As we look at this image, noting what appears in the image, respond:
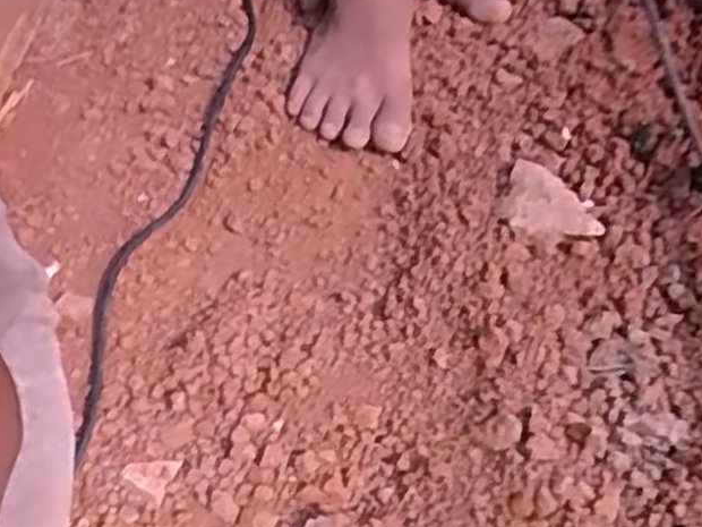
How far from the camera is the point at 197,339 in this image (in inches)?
24.65

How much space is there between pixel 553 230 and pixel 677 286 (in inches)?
3.81

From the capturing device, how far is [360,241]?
719 millimetres

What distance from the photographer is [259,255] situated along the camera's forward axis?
711mm

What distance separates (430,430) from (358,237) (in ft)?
0.639

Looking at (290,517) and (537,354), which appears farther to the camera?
(537,354)

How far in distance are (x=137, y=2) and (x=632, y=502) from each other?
69.5cm

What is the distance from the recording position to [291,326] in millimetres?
643

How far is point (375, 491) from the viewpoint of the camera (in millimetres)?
560

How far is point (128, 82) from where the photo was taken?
854 mm

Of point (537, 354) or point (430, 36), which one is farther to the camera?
point (430, 36)

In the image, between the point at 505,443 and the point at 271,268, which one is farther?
the point at 271,268

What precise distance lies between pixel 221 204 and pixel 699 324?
14.82 inches

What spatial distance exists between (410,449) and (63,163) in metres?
0.422

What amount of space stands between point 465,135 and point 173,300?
11.07 inches

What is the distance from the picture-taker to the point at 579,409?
0.584 metres

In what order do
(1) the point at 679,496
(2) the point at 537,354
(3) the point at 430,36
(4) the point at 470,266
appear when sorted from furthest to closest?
(3) the point at 430,36 > (4) the point at 470,266 > (2) the point at 537,354 > (1) the point at 679,496

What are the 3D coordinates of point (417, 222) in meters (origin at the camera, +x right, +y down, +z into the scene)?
(0.052, -0.032, 0.719)

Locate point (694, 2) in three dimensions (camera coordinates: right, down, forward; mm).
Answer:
(302, -229, 826)

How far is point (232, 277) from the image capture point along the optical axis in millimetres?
688

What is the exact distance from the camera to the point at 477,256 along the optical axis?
0.674 metres

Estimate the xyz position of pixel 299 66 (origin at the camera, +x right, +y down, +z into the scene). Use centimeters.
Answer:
(-4.8, -18.1, 83.5)

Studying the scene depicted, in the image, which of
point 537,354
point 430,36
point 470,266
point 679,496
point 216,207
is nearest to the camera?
point 679,496
